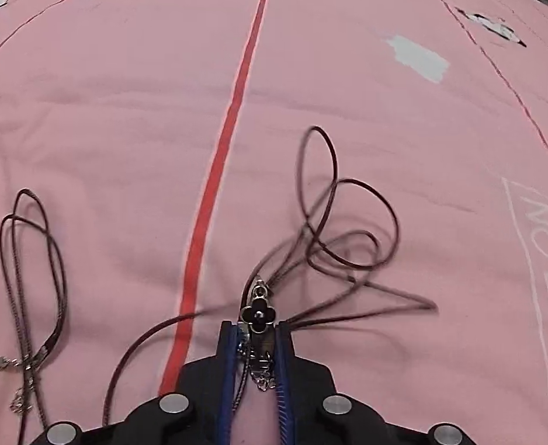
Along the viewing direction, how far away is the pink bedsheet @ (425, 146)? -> about 19.1 cm
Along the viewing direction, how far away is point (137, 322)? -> about 11.4 cm
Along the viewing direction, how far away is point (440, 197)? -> about 16.6 cm
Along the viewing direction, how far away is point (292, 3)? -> about 31.2 cm
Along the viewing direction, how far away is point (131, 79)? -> about 20.4 cm
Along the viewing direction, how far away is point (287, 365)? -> about 9.3 cm
